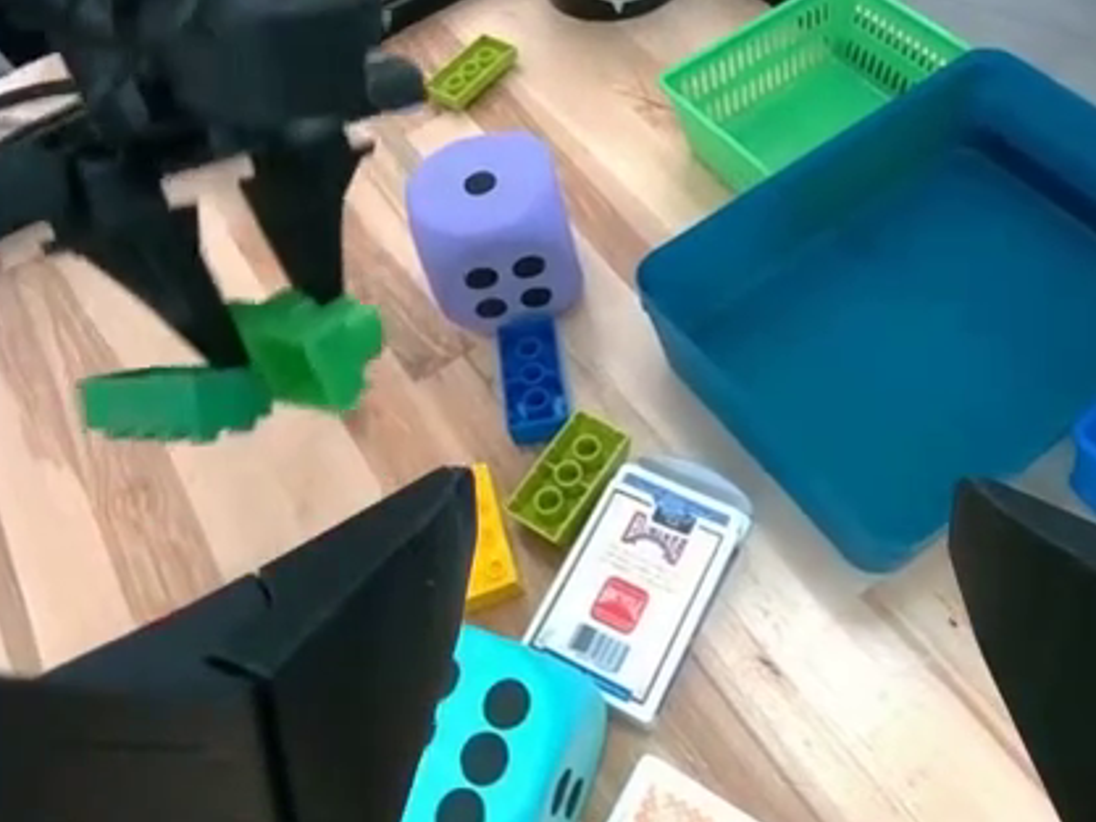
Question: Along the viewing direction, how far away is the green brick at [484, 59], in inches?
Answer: Maybe 23.5 in.

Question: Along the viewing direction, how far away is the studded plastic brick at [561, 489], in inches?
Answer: Maybe 16.3 in.

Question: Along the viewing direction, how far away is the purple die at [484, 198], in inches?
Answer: Maybe 17.0 in.

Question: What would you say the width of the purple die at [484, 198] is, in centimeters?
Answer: Close to 7.7 cm.

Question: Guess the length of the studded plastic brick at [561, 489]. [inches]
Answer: I make the studded plastic brick at [561, 489] about 2.4 in.

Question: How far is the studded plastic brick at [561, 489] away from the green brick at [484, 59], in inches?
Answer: My estimate is 13.3 in.

